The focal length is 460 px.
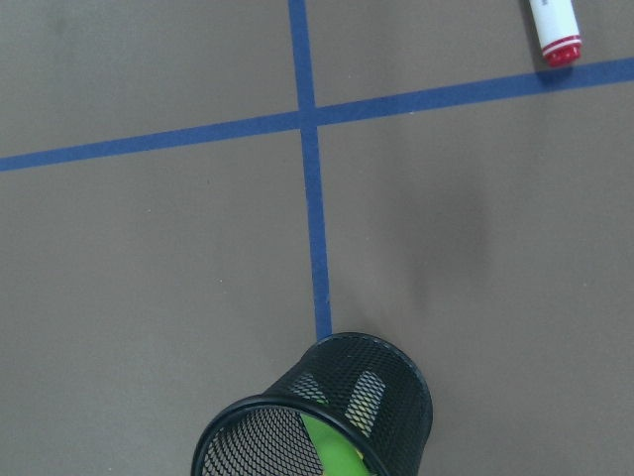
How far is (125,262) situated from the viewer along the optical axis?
317mm

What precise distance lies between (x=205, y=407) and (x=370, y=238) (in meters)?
0.161

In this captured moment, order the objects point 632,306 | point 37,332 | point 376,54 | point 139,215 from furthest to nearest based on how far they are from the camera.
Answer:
point 37,332
point 139,215
point 376,54
point 632,306

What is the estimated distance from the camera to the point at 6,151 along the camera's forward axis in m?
0.349

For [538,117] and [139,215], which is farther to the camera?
[139,215]

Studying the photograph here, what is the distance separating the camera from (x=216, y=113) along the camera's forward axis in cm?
27.9

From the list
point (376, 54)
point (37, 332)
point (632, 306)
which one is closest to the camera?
point (632, 306)

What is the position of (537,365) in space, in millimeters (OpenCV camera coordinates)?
(109, 62, 228)

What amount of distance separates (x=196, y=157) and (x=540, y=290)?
0.209 metres

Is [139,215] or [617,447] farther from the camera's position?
[139,215]

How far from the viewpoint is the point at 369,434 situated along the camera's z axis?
179 mm

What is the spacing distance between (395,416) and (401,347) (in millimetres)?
54

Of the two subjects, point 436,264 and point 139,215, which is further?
point 139,215

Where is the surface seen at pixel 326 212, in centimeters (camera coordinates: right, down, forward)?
(0.5, -1.5, 26.0)

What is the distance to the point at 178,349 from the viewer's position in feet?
1.011

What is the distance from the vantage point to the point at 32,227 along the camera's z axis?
1.139ft

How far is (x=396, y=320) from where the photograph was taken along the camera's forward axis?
0.251m

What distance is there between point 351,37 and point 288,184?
86mm

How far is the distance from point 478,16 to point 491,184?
0.081 meters

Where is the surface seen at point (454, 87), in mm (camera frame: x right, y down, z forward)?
(68, -76, 229)

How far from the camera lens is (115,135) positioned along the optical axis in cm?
30.9

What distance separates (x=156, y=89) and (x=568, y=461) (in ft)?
1.028

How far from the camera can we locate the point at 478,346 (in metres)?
0.237
